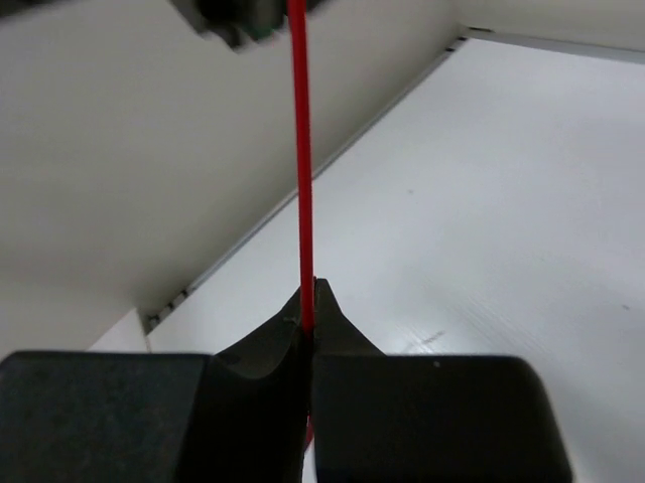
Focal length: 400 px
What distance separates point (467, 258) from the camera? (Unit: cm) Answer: 41.9 cm
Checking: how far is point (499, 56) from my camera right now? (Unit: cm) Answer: 58.1 cm
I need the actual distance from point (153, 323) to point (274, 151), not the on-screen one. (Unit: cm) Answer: 33.0 cm
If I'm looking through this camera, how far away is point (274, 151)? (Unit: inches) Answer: 24.2 in
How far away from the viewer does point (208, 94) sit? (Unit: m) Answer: 0.524 m
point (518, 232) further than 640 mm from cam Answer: no
